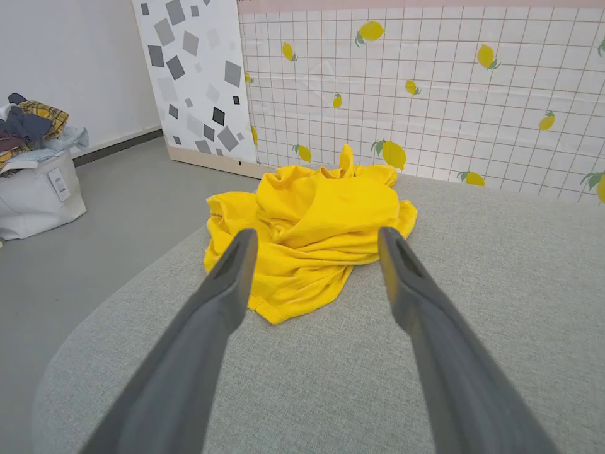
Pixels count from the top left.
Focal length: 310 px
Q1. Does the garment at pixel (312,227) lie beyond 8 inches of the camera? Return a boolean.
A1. True

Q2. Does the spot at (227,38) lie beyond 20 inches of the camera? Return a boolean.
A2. True

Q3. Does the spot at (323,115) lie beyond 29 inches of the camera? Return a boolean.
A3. True

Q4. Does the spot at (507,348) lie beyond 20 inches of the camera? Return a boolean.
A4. False

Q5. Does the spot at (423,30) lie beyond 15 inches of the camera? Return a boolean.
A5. True

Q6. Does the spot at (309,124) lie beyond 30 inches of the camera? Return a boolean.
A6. True

